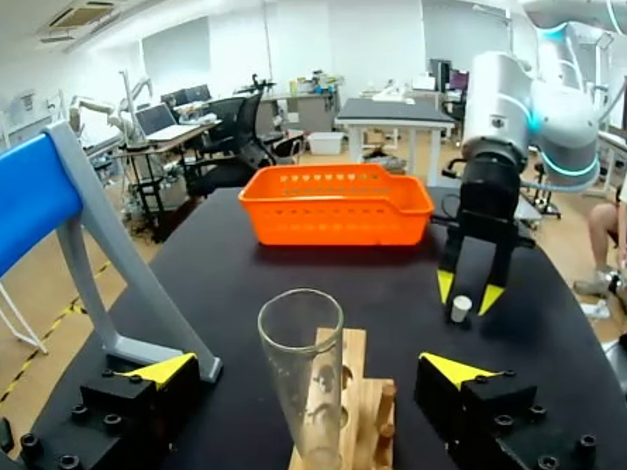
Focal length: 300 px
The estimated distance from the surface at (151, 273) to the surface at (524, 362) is 15 inches.
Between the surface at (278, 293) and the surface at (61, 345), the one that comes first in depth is the surface at (278, 293).
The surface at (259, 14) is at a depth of 161 inches.
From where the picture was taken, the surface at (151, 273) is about 9 inches away.
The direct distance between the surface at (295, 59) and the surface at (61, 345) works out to 193 inches.
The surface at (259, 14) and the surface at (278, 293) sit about 215 inches from each other.
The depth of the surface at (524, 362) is 10 inches.
